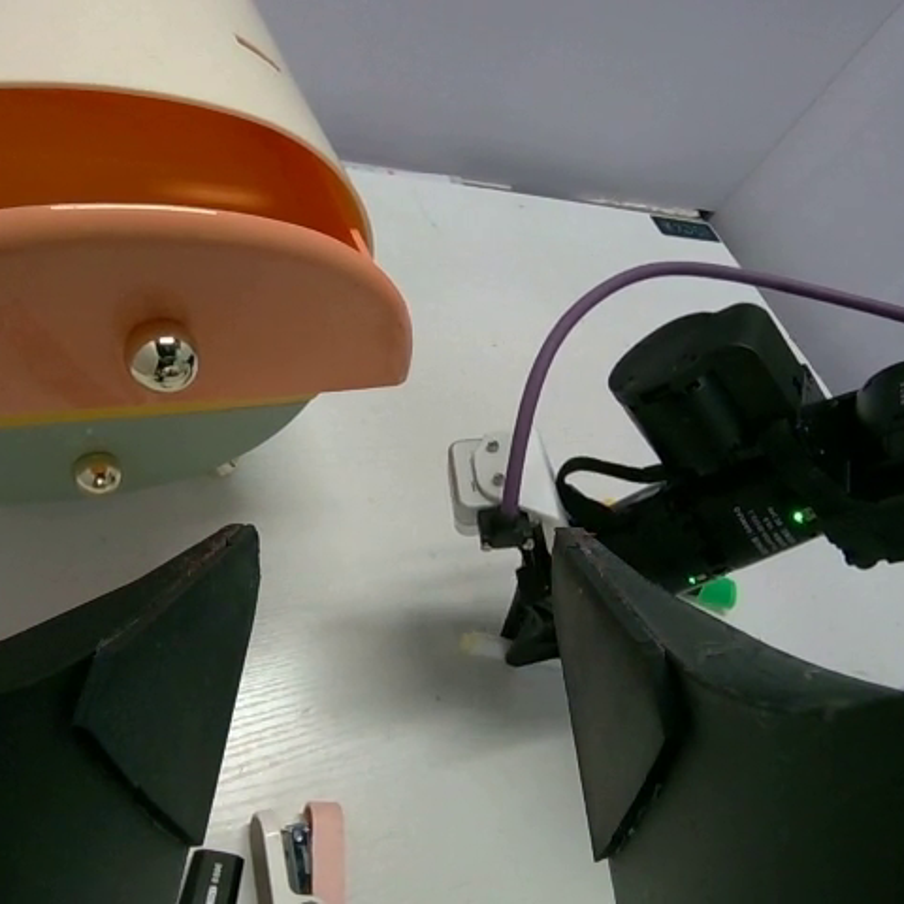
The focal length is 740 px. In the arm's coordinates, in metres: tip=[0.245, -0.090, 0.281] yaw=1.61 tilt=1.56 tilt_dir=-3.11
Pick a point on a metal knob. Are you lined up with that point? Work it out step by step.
Metal knob: pixel (164, 362)
Where the gripper would land if lowered straight down: (178, 823)
Gap right in the image ≈ -0.056 m
Gap up in the image ≈ 0.083 m
Image right, in the arm's axes = (cos(yaw), sin(yaw)) = (cos(1.61), sin(1.61)) = (-0.039, 0.999)
Image up, in the arm's axes = (-sin(yaw), cos(yaw)) = (-0.999, -0.039)
Move = gap right × image right + gap up × image up = -0.056 × (-0.039, 0.999) + 0.083 × (-0.999, -0.039) = (-0.081, -0.059) m
Target = tip + move = (0.245, -0.090) + (-0.081, -0.059) = (0.164, -0.149) m
Length of the move = √((-0.081)² + (-0.059)²) = 0.100 m
Lined up (within 0.02 m)? 0.100 ≥ 0.02, so no
